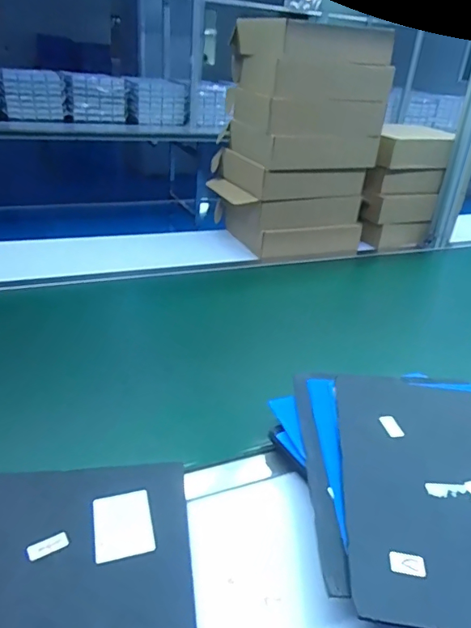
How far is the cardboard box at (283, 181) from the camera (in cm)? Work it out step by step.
Edges: (218, 169), (361, 193)
Physical size ≈ 41.7 cm
Size in pixels = √((361 - 218)² + (193 - 169)²) = 145 px
Focal length ≈ 480 px
Distance = focal length · physical size / size in pixels = 480 · 41.7 / 145 = 138.0 cm
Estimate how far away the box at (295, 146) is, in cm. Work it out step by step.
Edges: (230, 143), (376, 160)
Physical size ≈ 41.3 cm
Size in pixels = √((376 - 230)² + (160 - 143)²) = 147 px
Distance = focal length · physical size / size in pixels = 480 · 41.3 / 147 = 134.9 cm
